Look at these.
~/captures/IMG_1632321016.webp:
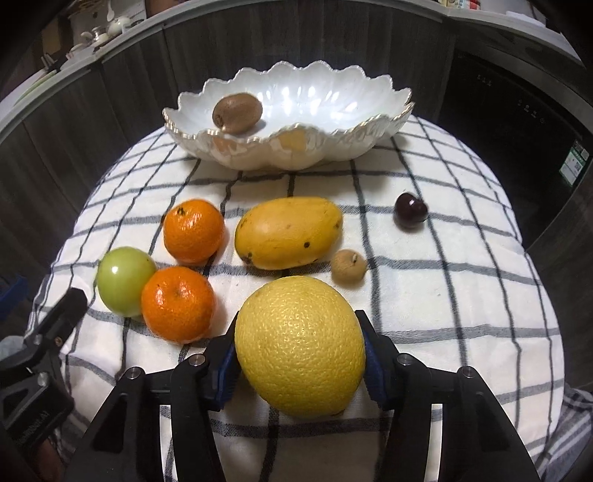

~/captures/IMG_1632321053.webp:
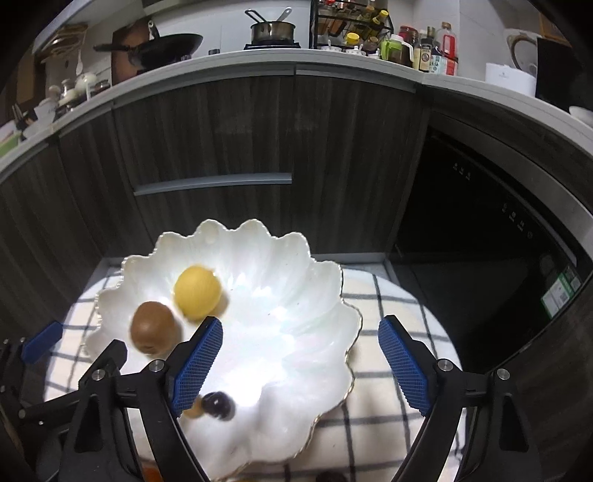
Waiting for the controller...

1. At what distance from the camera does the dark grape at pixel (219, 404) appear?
The camera's distance to the dark grape at pixel (219, 404) comes out to 16.1cm.
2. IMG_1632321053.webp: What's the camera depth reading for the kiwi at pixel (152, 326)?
The camera's distance to the kiwi at pixel (152, 326) comes out to 18.8cm.
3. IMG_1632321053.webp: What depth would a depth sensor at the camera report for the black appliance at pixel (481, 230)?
Measured from the camera, the black appliance at pixel (481, 230) is 38.6cm away.
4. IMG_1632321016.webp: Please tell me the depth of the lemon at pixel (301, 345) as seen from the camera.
The depth at the lemon at pixel (301, 345) is 7.2cm.
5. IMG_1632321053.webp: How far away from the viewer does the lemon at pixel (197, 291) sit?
In camera coordinates, the lemon at pixel (197, 291) has a depth of 22.5cm.
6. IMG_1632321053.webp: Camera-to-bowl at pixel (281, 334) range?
Looking through the camera, the bowl at pixel (281, 334) is about 24.6cm away.
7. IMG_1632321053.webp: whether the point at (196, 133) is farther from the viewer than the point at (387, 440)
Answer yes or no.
yes
